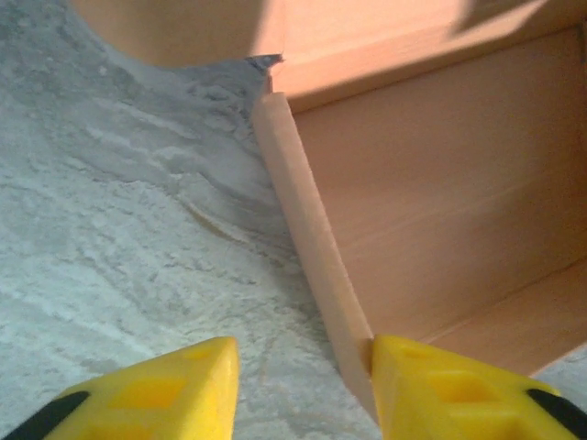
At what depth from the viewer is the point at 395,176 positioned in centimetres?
13.7

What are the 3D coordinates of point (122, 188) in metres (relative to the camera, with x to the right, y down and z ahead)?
(-0.056, -0.010, 0.115)

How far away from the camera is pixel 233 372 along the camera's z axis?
0.088 m

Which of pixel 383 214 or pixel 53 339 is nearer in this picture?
pixel 53 339

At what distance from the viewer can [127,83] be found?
11.5 centimetres

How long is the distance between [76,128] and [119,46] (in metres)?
0.030

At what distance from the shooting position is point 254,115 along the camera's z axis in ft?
0.362

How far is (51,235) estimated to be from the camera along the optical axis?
0.362 feet

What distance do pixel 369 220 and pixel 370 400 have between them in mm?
62

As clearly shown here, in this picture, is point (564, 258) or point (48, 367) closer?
point (48, 367)

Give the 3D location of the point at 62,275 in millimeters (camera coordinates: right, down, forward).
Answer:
(-74, 17, 111)

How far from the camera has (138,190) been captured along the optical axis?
4.58 inches

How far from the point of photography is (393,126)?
0.449ft

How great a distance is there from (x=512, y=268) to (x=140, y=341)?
14.6 centimetres

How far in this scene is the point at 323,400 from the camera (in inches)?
5.25

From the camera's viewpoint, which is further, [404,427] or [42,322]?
[42,322]

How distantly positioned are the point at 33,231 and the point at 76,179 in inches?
0.80
